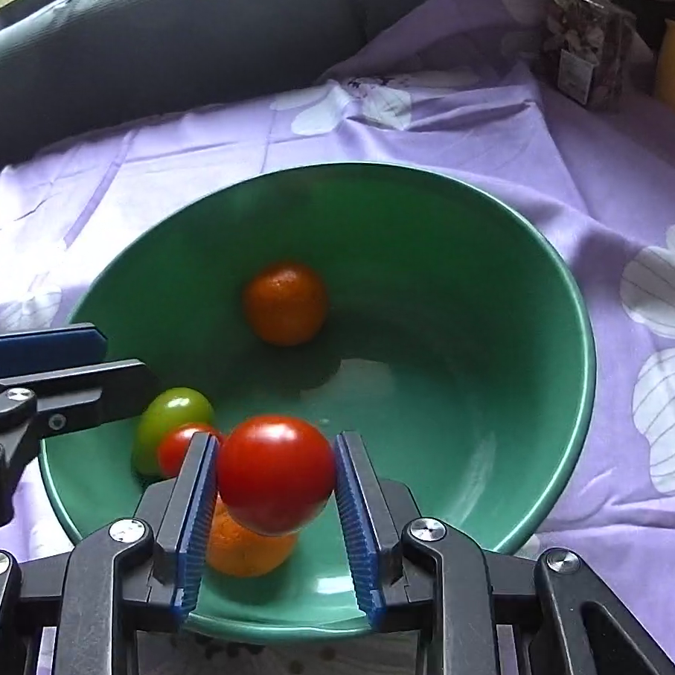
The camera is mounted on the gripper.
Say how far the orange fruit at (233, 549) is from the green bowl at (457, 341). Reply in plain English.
The orange fruit at (233, 549) and the green bowl at (457, 341) are 13.5 cm apart.
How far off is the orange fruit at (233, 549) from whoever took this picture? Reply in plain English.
Measured from the camera, the orange fruit at (233, 549) is 15.1 cm away.
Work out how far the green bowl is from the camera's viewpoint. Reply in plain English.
The green bowl is at a depth of 20.4 cm.
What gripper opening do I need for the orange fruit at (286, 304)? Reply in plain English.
For the orange fruit at (286, 304), the width is 4.3 cm.
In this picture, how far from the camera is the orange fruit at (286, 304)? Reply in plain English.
The z-distance from the camera to the orange fruit at (286, 304) is 22.1 cm.
